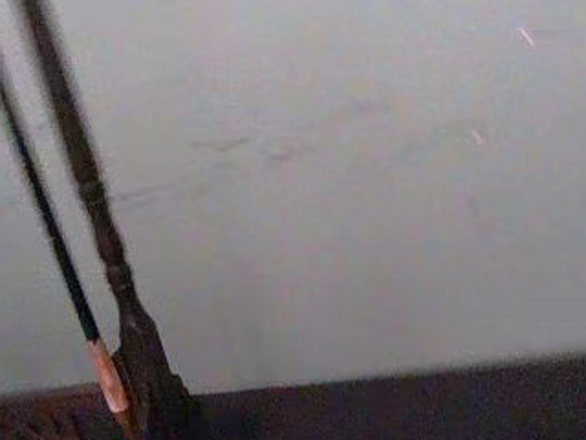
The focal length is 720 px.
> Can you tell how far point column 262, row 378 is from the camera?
53.0 centimeters
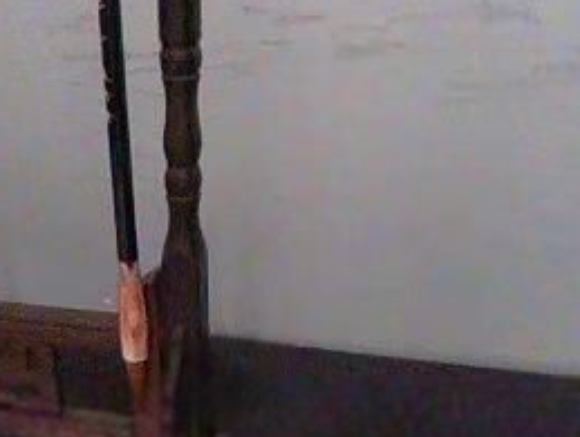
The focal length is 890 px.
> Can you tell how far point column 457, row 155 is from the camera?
44.2 centimeters
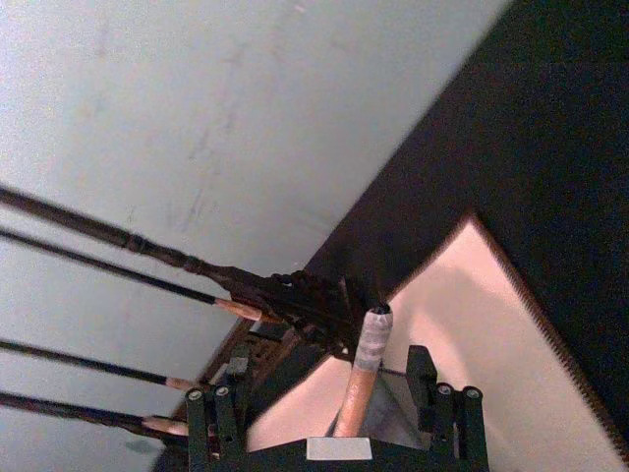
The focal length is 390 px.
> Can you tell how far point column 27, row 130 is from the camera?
36.7 centimeters
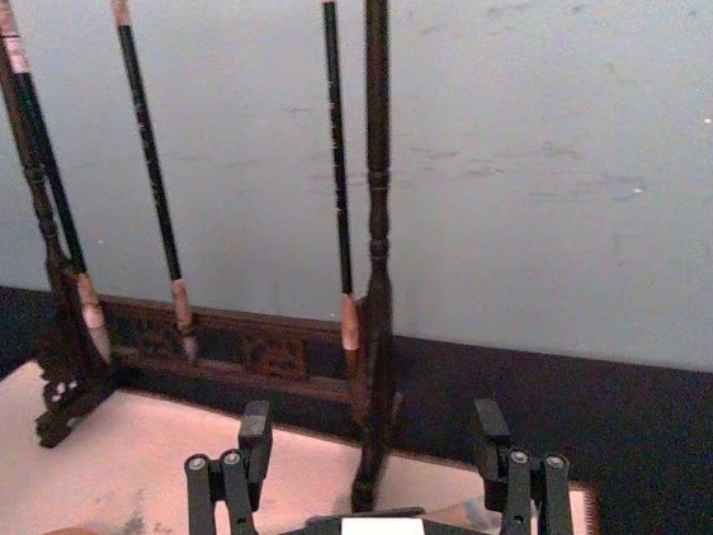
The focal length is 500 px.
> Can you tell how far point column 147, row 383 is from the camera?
44.7 centimeters
